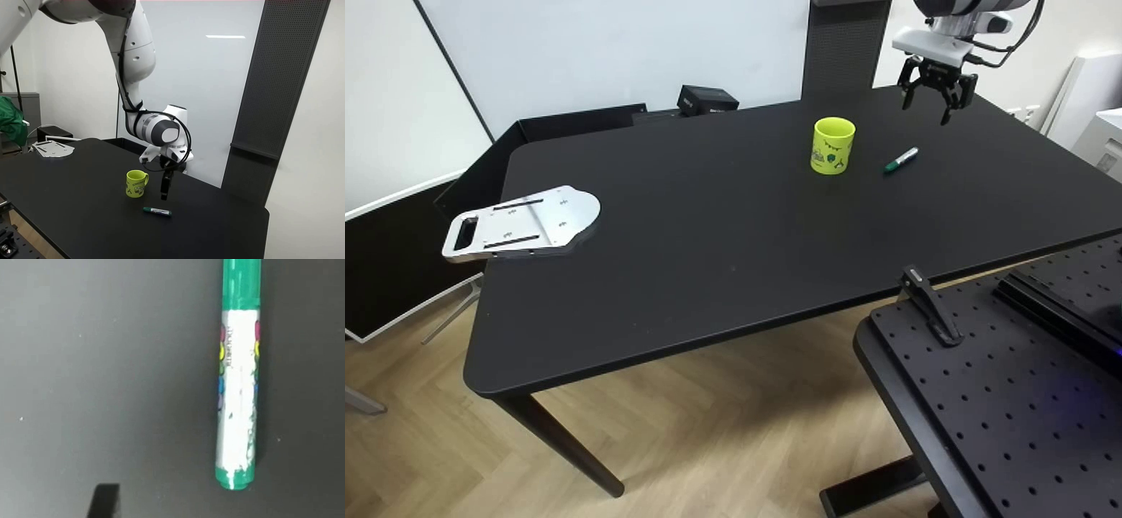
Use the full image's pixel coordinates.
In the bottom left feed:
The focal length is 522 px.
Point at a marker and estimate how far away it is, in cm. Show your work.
Pixel: (238, 383)
Opposite edges: (218, 358), (259, 360)
Span in pixels = √((259 − 218)² + (360 − 358)²) = 41 px
Actual span ≈ 1.8 cm
Distance = focal length × actual span ÷ span in pixels = 522 × 1.8 ÷ 41 = 22.9 cm
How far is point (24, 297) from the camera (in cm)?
24.3
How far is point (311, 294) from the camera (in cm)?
24.4
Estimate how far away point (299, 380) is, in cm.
25.7
